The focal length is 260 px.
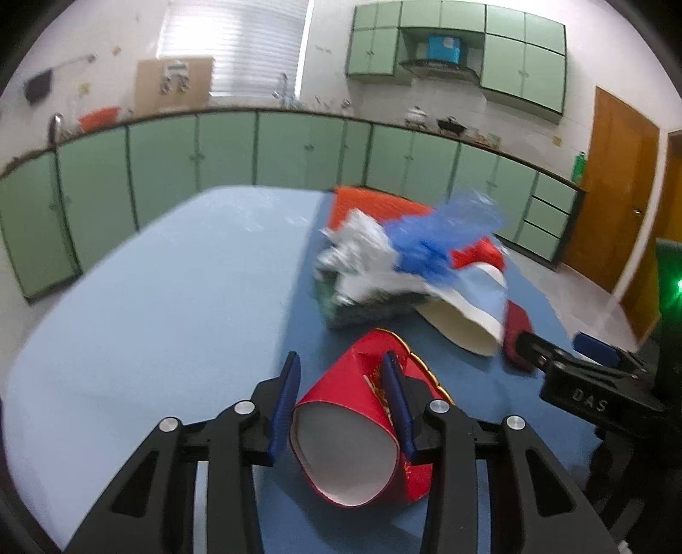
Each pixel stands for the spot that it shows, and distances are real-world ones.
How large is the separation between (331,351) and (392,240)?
10.0cm

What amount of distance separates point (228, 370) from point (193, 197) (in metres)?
1.577

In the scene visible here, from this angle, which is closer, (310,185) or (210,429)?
(210,429)

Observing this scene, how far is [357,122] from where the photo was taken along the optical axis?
2075 mm

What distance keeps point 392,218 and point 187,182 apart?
149.3 centimetres

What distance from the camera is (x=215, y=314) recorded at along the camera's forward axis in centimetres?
19.4

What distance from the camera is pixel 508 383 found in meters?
0.166

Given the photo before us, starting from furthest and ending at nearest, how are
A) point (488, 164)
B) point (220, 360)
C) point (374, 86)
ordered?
1. point (374, 86)
2. point (488, 164)
3. point (220, 360)

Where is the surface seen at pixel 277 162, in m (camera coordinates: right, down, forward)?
(-0.458, -0.924, 1.691)

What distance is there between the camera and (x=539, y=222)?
1614 millimetres

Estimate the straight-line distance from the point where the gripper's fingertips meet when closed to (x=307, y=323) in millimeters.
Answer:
75

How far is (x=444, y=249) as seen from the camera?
0.205 meters

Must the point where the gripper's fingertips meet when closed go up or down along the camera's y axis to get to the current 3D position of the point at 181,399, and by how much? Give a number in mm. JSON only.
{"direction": "down", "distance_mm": 33}

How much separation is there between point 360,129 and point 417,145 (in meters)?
0.560

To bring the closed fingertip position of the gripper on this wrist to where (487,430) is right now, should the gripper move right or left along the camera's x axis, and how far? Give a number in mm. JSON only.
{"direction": "right", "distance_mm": 48}

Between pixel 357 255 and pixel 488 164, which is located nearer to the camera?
pixel 357 255

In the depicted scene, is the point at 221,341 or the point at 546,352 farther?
the point at 221,341

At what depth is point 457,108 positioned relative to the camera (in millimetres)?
2020

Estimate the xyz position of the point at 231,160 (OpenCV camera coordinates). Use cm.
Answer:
(-70.1, -82.6, 141.5)

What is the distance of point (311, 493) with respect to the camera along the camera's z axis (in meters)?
0.100

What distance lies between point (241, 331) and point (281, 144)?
1.841m

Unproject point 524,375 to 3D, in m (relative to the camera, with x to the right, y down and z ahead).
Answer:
(0.156, 0.073, 0.173)

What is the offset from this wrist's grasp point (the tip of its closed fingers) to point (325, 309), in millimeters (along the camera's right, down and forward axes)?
(-13, -18, 83)

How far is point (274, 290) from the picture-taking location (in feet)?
0.752

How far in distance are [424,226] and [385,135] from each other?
2.524 metres

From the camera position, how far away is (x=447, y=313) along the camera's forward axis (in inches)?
7.62

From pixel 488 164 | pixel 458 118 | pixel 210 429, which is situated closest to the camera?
pixel 210 429
